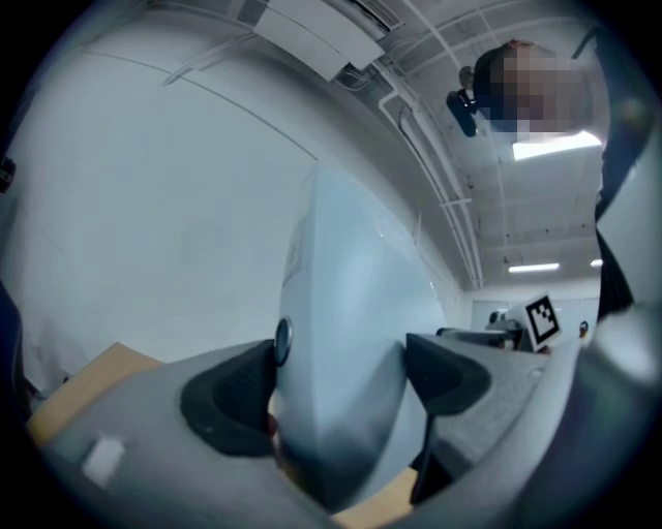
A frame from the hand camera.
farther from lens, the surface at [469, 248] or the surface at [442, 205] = The surface at [469, 248]
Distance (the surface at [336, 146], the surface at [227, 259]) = 1.32 m
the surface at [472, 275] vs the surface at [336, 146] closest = The surface at [336, 146]
